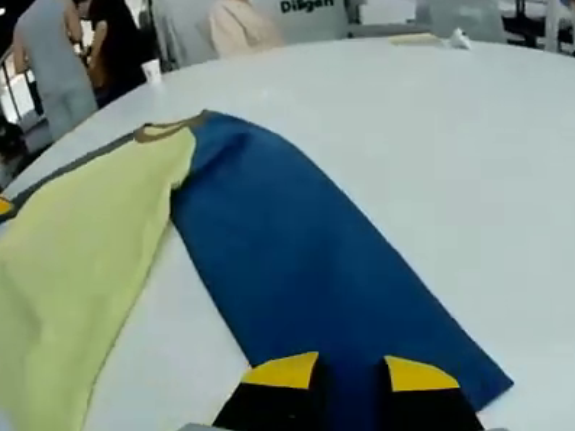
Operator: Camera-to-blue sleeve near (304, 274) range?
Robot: 16.5 cm
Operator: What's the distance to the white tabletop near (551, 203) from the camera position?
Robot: 16.4 cm
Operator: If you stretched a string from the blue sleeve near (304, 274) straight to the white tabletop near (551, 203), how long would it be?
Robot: 18.7 cm
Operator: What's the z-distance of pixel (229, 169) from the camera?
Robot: 26.9 cm
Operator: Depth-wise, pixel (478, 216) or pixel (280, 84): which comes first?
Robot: pixel (478, 216)
